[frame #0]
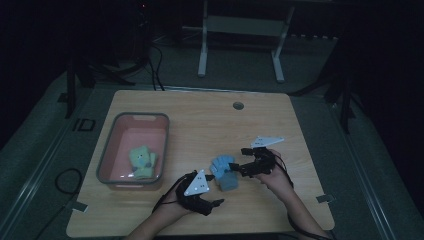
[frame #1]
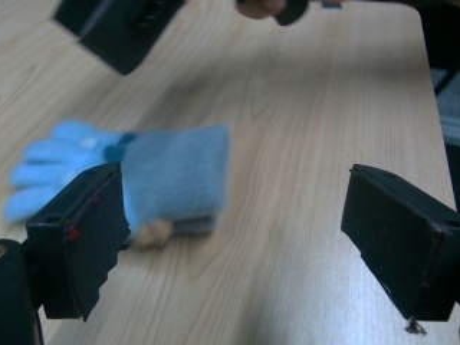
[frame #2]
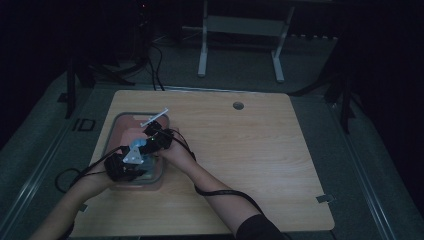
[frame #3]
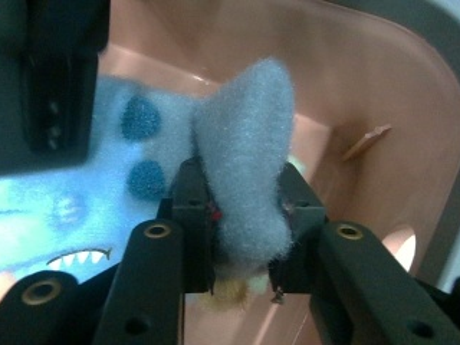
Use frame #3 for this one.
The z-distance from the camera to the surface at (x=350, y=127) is 15.1 centimeters.
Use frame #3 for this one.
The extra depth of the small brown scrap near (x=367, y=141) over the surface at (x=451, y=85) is 5.1 centimeters.
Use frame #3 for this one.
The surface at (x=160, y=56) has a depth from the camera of 18.3 centimeters.
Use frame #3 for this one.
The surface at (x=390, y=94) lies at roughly 11.5 centimeters from the camera.
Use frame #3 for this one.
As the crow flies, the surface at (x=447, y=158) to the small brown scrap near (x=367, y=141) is 5.2 centimeters.
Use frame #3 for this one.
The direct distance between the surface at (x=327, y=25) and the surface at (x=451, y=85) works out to 4.1 centimeters.
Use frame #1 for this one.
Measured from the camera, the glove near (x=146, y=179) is 16.5 centimeters away.
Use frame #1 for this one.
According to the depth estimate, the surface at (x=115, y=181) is 8.9 centimeters from the camera.
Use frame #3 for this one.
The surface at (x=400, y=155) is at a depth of 11.6 centimeters.
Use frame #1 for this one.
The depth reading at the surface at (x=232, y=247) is 16.5 centimeters.
